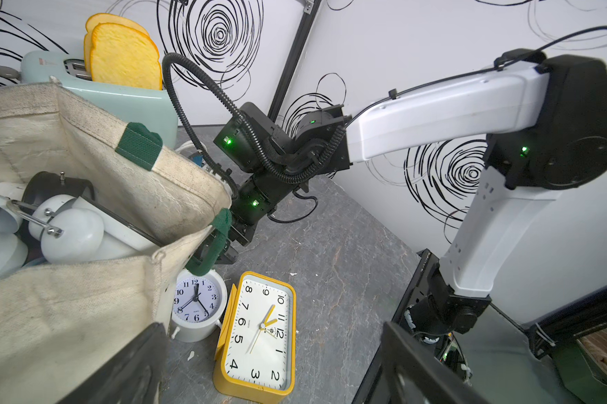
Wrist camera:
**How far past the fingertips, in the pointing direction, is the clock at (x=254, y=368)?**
4.3 in

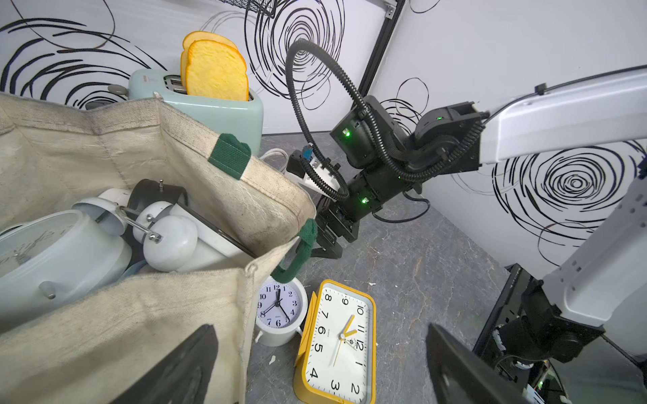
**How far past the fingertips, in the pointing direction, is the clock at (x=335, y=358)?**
4.7 in

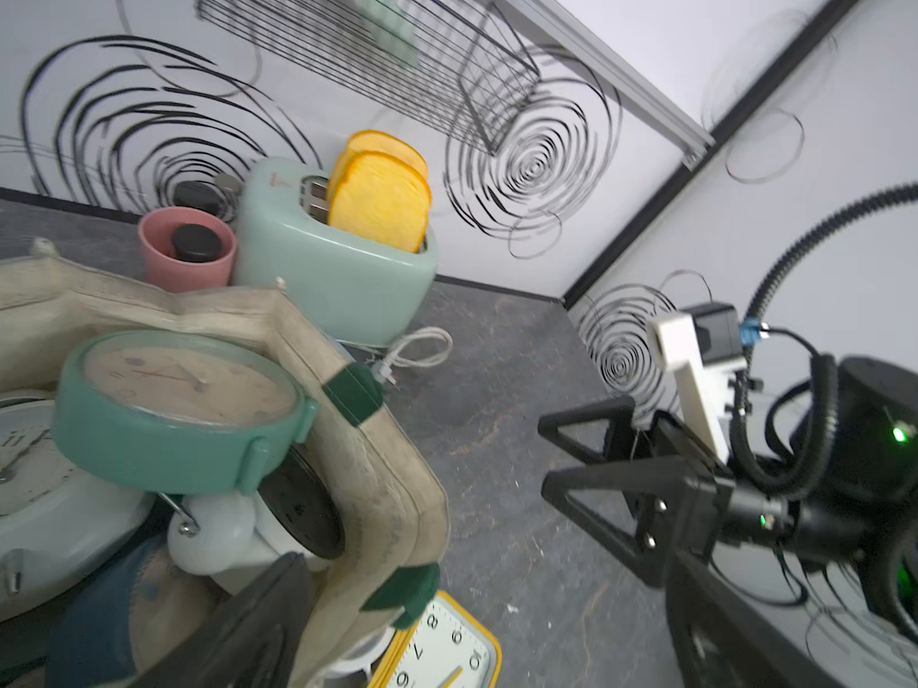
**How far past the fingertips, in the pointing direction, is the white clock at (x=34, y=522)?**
3.1 in

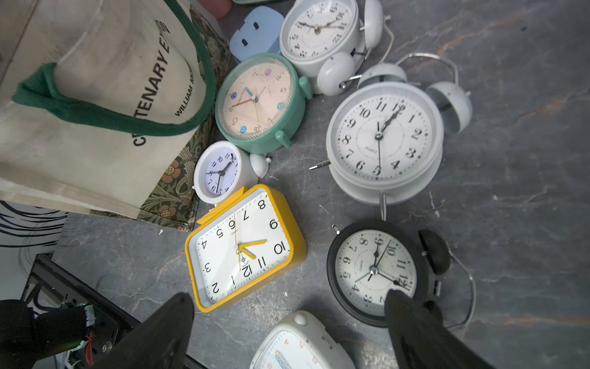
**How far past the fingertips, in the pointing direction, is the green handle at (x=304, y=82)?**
8.4 in

